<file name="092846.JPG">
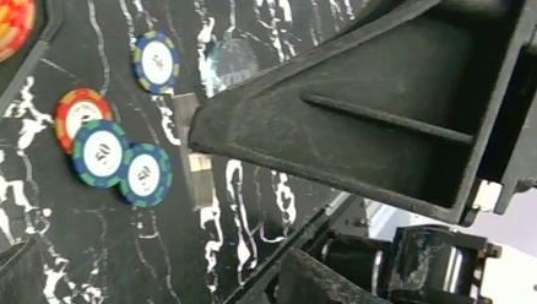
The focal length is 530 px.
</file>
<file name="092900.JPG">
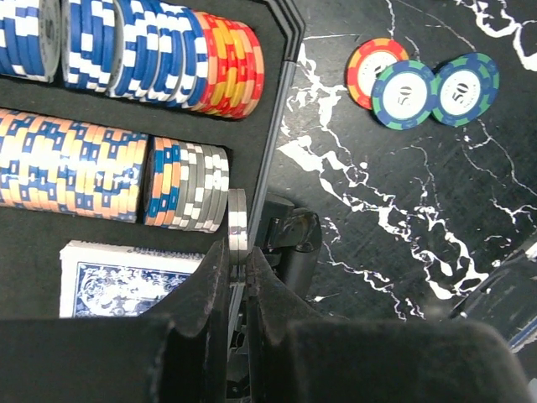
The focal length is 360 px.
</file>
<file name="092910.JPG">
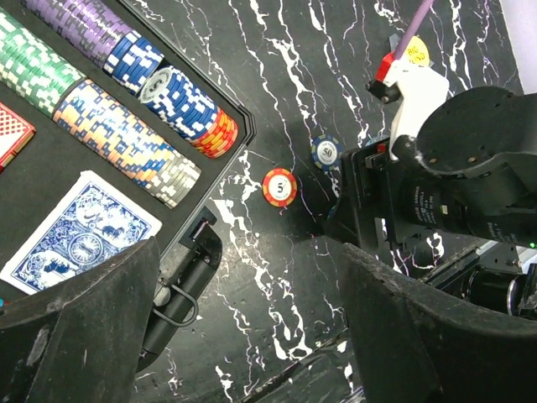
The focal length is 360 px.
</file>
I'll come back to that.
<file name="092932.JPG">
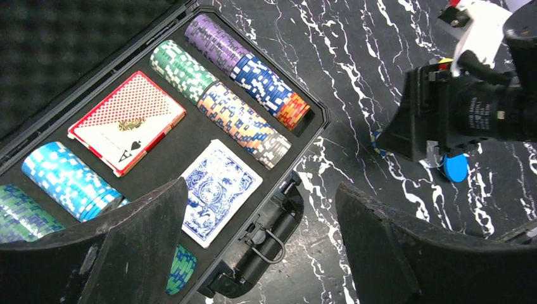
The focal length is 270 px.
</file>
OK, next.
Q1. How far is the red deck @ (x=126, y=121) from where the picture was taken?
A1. 26.8 cm

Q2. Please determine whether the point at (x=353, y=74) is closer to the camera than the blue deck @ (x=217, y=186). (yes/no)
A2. No

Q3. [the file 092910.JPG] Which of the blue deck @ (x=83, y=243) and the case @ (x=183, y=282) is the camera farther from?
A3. The case

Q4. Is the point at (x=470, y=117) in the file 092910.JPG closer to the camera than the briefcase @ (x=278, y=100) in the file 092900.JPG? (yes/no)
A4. No

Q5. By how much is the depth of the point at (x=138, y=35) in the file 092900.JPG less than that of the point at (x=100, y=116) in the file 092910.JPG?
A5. 11.5 cm

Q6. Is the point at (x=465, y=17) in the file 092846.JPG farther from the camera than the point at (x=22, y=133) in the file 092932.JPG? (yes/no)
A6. No

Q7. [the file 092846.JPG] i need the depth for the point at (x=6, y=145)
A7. 25.0 cm

